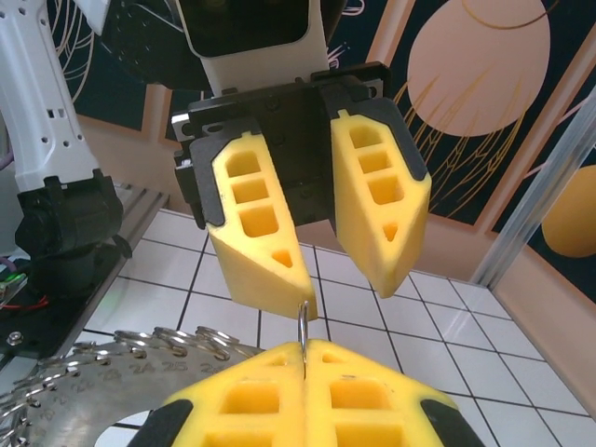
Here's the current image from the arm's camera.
How much larger is the depth of point (421, 20) than that of point (407, 208)?
Answer: 19.4 inches
Distance between point (407, 208) and point (230, 206) please
Answer: 2.2 inches
What's the depth of point (230, 206) in this frame?
Answer: 4.6 inches
So how far away from us is point (467, 286) in this picture?
Answer: 30.6 inches
